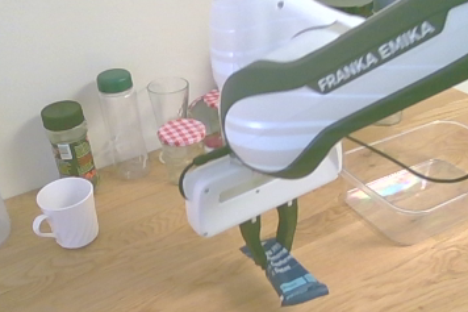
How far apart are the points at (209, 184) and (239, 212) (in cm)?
6.0
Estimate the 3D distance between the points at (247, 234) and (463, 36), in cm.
37.4
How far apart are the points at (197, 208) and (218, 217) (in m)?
0.031
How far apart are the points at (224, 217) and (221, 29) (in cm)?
20.5
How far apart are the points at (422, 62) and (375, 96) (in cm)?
3.7
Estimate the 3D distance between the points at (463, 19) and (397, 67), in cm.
4.5
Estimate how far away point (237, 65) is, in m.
0.488
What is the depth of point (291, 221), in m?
0.651
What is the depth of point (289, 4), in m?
0.460
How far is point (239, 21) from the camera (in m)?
0.466
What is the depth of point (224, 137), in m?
0.558
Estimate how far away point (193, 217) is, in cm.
57.6
